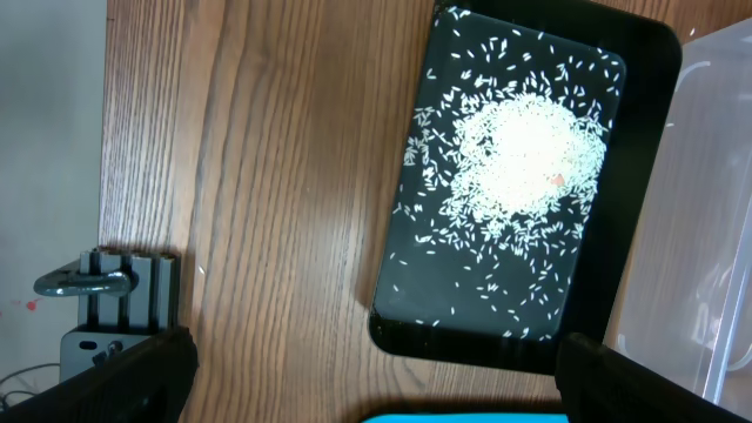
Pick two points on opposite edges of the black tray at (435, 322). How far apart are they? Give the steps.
Actual span ≈ 18.3 cm
Edge pixels: (405, 159), (639, 209)
Span in pixels = √((639 − 405)² + (209 − 159)²) = 239 px
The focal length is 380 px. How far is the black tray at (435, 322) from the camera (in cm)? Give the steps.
Distance from the camera = focal length × actual span ÷ span in pixels = 380 × 18.3 ÷ 239 = 29.1 cm
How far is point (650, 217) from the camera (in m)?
0.328
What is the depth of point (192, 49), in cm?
26.7
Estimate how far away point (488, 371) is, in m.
0.332
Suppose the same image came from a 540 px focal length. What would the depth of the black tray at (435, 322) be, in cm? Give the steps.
Distance from the camera = focal length × actual span ÷ span in pixels = 540 × 18.3 ÷ 239 = 41.3 cm
